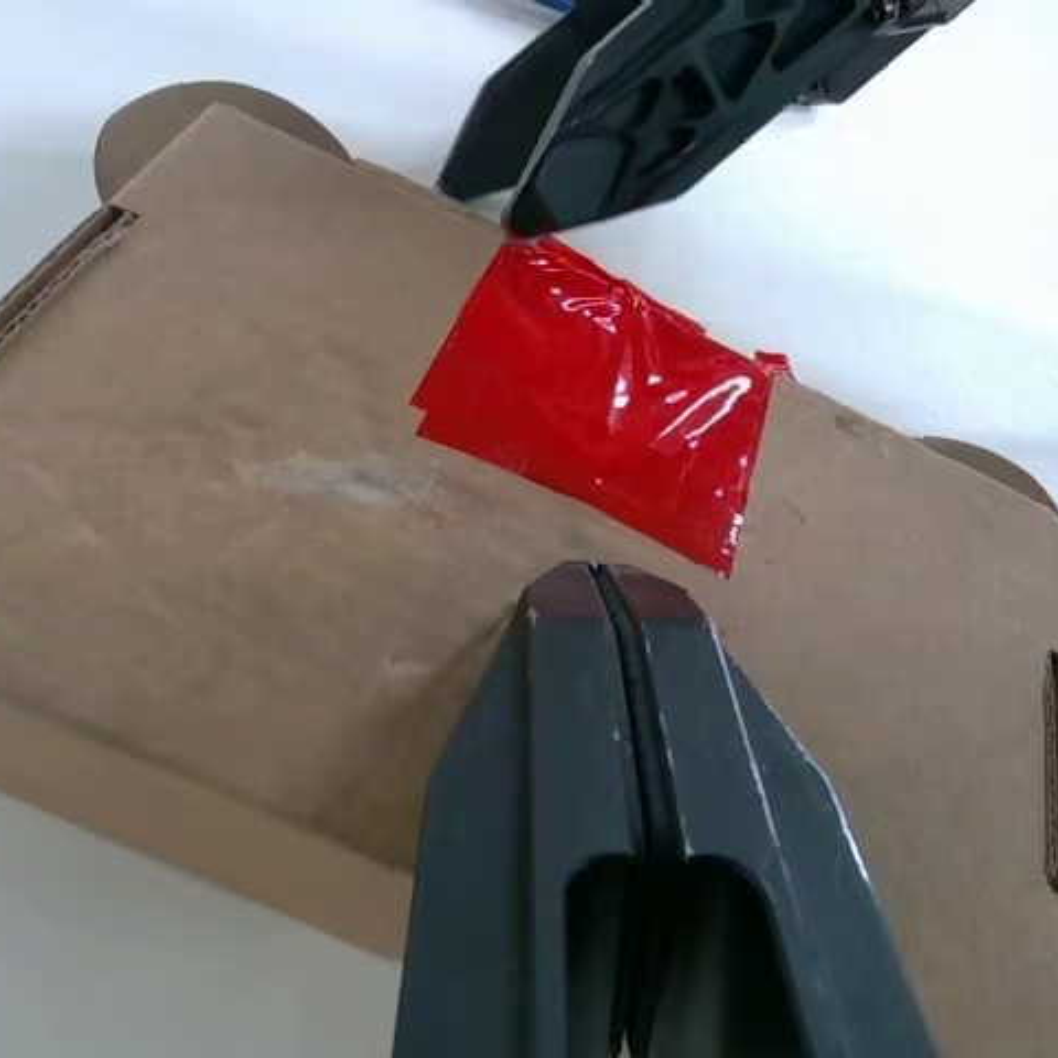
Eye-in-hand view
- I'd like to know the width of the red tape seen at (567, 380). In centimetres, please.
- 4.6 centimetres
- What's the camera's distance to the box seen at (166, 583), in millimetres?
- 90 millimetres
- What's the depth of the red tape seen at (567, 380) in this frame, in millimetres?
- 120 millimetres
